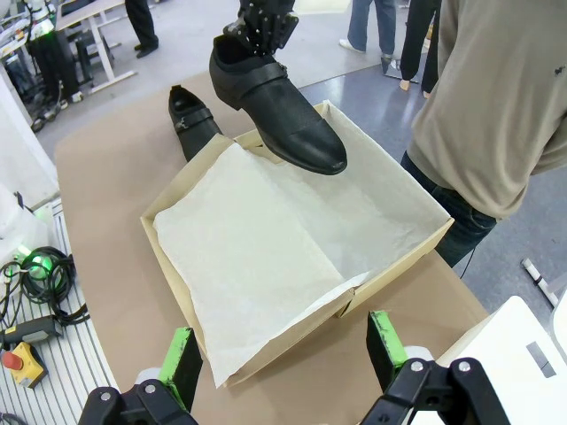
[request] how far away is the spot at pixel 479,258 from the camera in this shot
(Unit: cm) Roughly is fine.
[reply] 130
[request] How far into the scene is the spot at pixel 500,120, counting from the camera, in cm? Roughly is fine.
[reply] 36
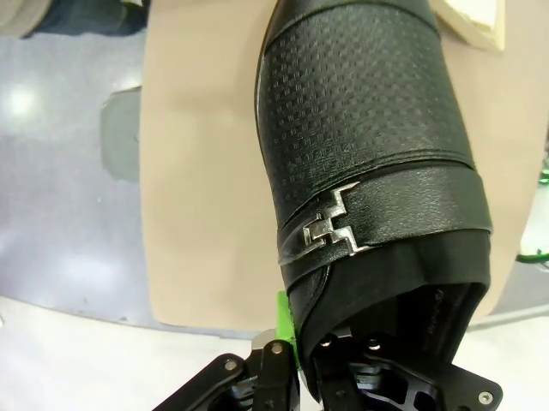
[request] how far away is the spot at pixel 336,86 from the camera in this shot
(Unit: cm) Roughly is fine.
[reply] 10
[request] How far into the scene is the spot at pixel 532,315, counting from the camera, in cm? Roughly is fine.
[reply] 166
